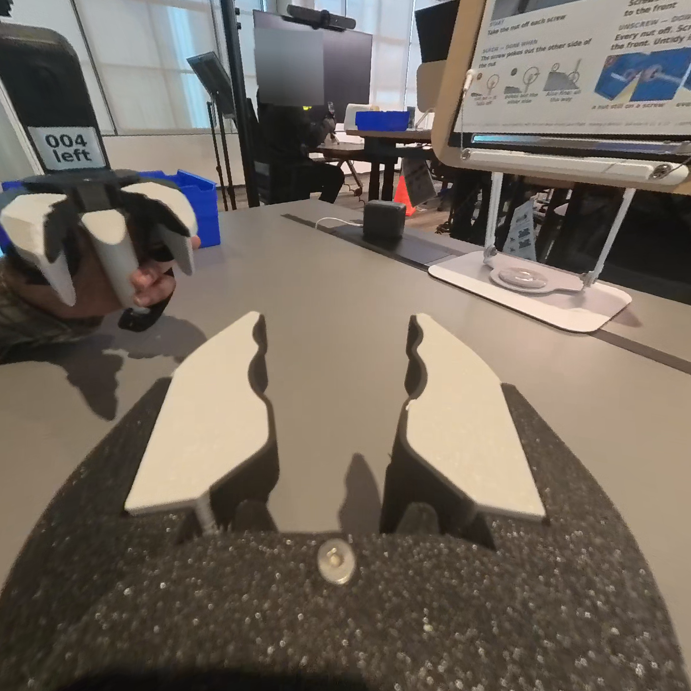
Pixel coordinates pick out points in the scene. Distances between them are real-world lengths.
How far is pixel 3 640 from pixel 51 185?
0.267 meters

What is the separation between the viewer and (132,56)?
3646 mm

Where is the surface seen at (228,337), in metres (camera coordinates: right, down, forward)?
(-0.039, -0.003, 0.107)

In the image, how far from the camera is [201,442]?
0.071 m

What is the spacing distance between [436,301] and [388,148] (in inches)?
79.00

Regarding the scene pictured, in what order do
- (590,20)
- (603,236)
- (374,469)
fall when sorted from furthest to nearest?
(603,236) > (590,20) > (374,469)

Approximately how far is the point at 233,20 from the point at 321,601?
5.049 ft

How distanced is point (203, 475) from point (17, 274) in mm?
300

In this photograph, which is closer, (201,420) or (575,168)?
(201,420)

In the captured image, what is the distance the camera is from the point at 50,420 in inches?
9.50

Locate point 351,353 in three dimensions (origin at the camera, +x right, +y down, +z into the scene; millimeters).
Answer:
(5, 8, 320)

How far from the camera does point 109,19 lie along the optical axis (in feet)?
11.140

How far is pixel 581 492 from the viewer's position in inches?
2.56

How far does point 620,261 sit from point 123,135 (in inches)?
205.22

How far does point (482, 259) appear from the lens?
0.528 m

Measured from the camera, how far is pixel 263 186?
2461mm

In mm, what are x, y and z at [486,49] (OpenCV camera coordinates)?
(162, -342, 368)

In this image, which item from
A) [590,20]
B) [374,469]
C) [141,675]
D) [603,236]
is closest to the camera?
[141,675]

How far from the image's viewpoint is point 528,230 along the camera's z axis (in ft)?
5.072

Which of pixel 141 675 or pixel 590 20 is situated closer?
pixel 141 675

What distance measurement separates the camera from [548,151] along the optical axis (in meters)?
0.351

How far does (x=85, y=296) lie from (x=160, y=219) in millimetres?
132

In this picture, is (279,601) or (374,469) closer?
(279,601)
